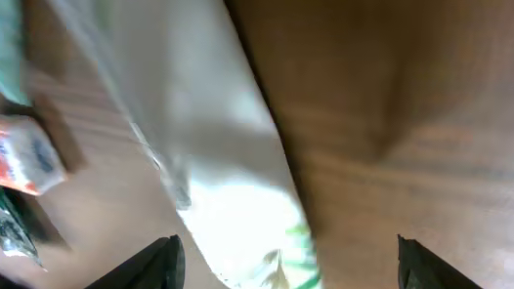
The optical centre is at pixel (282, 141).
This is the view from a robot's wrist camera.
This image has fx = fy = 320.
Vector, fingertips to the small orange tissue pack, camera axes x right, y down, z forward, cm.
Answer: (-18.4, -3.2, 12.0)
